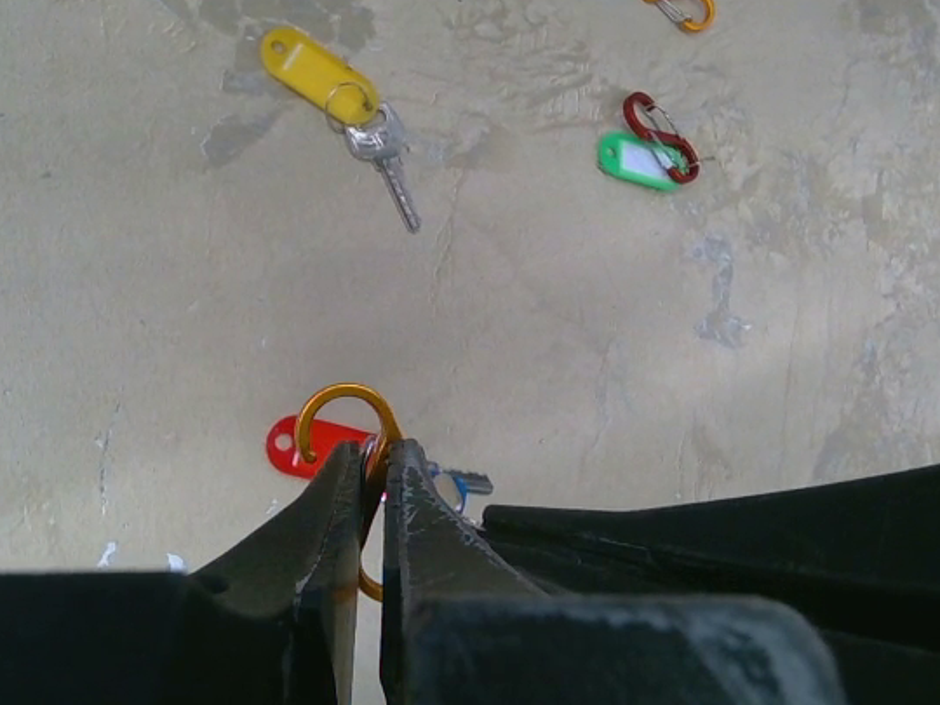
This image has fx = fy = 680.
### An arm moving in from the image's right side grabs the first object it reaches horizontally. Which is it, the green tag at (x=634, y=161) or the yellow-tagged key at (x=293, y=58)?
The green tag

### Suppose the planner flips the frame vertically. Which side, left or right, holds the green tag at (x=634, y=161)?
Right

### Reading the image from its top edge downward, does the green tag at (x=634, y=161) come after the red-tagged key at (x=281, y=449)?
No

### Nudging the yellow-tagged key at (x=293, y=58) so it sits nearer the image's vertical centre line means moving it which way, right or left?
Right

